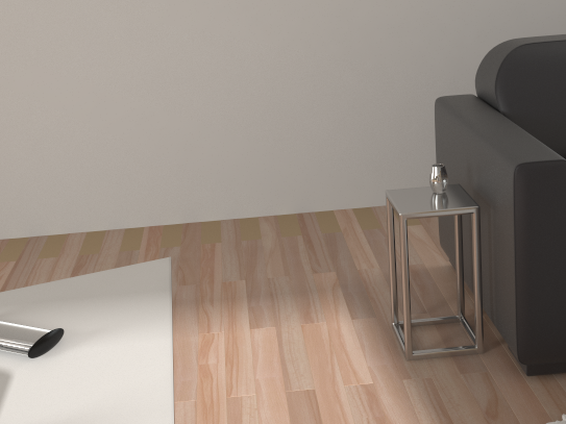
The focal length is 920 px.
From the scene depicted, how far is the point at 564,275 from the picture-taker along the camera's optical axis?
2.60 metres

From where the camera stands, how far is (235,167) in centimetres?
411

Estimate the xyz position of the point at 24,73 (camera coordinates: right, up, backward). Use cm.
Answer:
(-112, 60, -390)

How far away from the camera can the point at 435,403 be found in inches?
104

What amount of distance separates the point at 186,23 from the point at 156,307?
243cm

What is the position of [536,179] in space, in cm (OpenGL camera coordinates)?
(69, 9, -250)

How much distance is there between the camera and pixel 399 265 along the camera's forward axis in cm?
357

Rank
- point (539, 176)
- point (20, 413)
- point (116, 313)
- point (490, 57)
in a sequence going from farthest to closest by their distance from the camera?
1. point (490, 57)
2. point (539, 176)
3. point (116, 313)
4. point (20, 413)

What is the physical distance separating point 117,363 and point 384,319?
177 centimetres

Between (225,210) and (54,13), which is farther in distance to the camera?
(225,210)

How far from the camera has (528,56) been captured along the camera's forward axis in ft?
10.3

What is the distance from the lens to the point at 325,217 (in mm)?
4133

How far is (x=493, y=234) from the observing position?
9.07ft

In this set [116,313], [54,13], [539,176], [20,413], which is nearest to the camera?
[20,413]

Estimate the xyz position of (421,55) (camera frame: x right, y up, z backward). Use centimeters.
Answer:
(61, 69, -401)

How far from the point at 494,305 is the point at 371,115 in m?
1.44

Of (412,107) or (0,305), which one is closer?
(0,305)

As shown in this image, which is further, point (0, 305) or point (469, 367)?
point (469, 367)

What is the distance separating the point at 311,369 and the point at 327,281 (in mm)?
645

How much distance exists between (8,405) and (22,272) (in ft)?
8.04

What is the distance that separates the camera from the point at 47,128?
13.1 feet

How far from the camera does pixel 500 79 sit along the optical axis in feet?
10.2

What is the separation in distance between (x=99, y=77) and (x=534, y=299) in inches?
84.8
